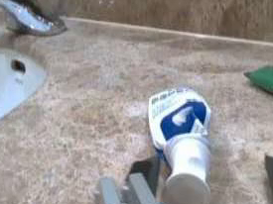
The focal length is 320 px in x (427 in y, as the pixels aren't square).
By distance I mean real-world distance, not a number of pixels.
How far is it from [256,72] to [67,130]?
0.189m

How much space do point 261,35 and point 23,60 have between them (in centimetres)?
38.6

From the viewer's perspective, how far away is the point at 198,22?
46.9 centimetres

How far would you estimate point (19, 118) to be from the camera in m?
0.353

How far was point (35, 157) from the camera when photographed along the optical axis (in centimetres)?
29.1

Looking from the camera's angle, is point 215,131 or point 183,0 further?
point 183,0

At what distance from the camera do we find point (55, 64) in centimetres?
46.6

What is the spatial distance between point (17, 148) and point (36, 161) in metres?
0.031

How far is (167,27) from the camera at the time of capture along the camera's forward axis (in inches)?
20.10

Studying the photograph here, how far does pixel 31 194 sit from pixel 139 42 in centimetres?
27.7

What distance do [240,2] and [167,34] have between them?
0.413 ft

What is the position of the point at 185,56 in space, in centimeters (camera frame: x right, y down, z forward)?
(6.4, -4.4, 41.8)

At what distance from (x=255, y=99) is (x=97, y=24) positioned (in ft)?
1.226

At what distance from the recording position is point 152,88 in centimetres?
35.8

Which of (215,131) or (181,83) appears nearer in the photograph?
(215,131)

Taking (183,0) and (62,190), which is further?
(183,0)

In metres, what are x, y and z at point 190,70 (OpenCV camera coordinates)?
(0.064, -0.028, 0.382)

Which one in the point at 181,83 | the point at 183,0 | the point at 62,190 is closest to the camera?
the point at 62,190

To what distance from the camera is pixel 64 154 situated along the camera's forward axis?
0.286m

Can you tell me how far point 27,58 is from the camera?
1.864 feet

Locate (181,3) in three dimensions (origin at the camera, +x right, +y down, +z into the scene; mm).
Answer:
(68, -113, 482)

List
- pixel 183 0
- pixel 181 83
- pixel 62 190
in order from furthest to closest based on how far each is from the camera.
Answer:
pixel 183 0, pixel 181 83, pixel 62 190

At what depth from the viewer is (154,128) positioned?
25.1 centimetres
